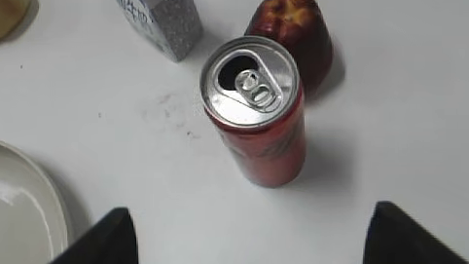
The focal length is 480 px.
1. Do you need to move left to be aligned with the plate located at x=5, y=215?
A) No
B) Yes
B) Yes
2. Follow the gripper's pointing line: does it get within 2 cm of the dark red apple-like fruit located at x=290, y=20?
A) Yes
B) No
B) No
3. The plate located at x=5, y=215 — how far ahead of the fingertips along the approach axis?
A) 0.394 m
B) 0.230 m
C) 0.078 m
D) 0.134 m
B) 0.230 m
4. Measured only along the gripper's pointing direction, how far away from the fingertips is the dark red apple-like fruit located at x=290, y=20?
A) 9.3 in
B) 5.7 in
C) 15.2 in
A) 9.3 in
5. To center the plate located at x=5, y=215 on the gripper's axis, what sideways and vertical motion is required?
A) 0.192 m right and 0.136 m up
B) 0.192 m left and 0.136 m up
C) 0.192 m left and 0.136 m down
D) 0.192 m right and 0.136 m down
C) 0.192 m left and 0.136 m down
